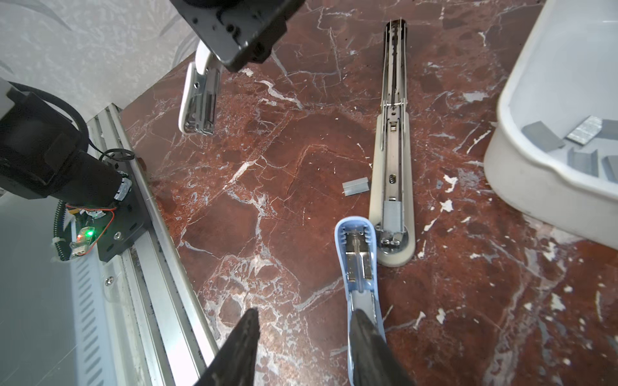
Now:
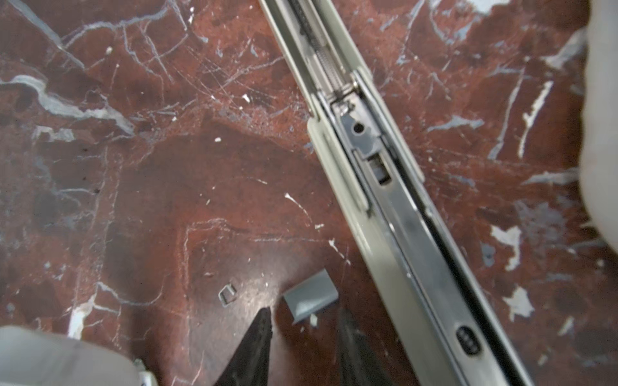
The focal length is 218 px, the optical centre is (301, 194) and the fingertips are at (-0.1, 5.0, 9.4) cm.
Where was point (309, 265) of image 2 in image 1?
[357, 170]
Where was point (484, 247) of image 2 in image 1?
[438, 181]
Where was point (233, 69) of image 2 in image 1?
[354, 97]
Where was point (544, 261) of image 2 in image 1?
[464, 192]
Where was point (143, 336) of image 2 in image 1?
[270, 178]
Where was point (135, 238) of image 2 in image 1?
[284, 143]
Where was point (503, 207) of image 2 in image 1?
[452, 169]
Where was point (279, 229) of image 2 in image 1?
[349, 154]
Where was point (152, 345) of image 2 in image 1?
[273, 183]
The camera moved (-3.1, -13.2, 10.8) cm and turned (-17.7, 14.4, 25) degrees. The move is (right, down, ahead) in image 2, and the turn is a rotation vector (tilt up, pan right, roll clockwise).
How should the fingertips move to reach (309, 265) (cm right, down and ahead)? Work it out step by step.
In image 1: (357, 170)
Lens distortion: small
With the camera's turn undone = (357, 170) rotated by (17.7, -14.4, -25) degrees = (273, 89)
Disparity in y = 89 - 265 = -176 px
Pixels from centre = 89 - 194 = -105 px
Depth = (focal length · move down - pixels from centre · move ahead) / disparity = (218 · (-13.2) - (-105) · 10.8) / (-176) = (-2877.6 - (-1134)) / (-176) = -1743.6 / (-176) = 9.9 cm
Right of the camera = (x - centre x) · depth / focal length = (309 - 301) · 9.9 / 218 = 0.4 cm
Down from the camera = (y - centre y) · depth / focal length = (265 - 194) · 9.9 / 218 = 3.2 cm
From the fingertips = (right, down, depth) - fingertips = (0.4, 3.2, 9.9) - (-0.1, 5.0, 9.4) = (0.5, -1.8, 0.5) cm
Between the fingers? maybe
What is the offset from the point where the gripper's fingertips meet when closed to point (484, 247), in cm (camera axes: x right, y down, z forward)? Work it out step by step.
In image 1: (438, 181)
Lens distortion: small
With the camera's turn undone = (438, 181) rotated by (17.7, -14.4, -25) degrees = (350, 71)
Disparity in y = 71 - 247 = -176 px
Pixels from centre = 71 - 194 = -123 px
Depth = (focal length · move down - pixels from centre · move ahead) / disparity = (218 · (-13.2) - (-123) · 10.8) / (-176) = (-2877.6 - (-1328.4)) / (-176) = -1549.2 / (-176) = 8.8 cm
Right of the camera ≈ 7.5 cm
Down from the camera ≈ 2.0 cm
From the fingertips = (right, down, depth) - fingertips = (7.5, 2.0, 8.8) - (-0.1, 5.0, 9.4) = (7.6, -3.0, -0.6) cm
Between the fingers? no
